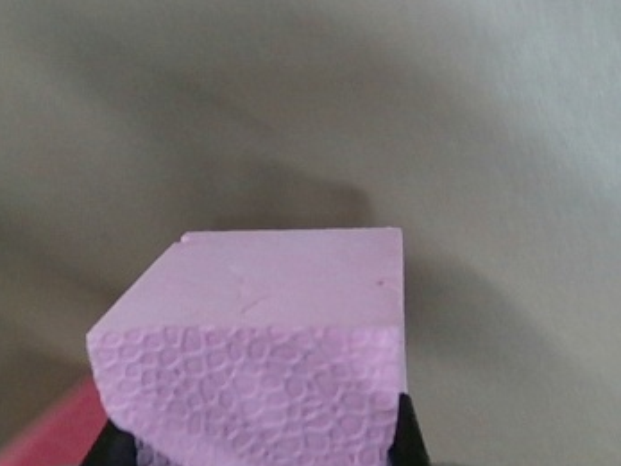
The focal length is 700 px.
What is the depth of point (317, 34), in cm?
20.9
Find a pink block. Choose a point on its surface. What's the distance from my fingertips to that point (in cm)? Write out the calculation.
Where the fingertips would meet: pixel (266, 423), depth ≈ 16.4 cm
Pink block: pixel (249, 357), depth ≈ 12.5 cm
Forward = object depth - fingertip depth = 12.5 - 16.4 = -3.9 cm
Right of the fingertips ≈ 0.0 cm
Down from the fingertips ≈ -2.6 cm
Distance = √(forward² + right² + down²) = √((-3.9)² + 0.0² + (-2.6)²) = 4.7 cm
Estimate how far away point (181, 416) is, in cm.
12.9
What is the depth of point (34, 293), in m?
0.237
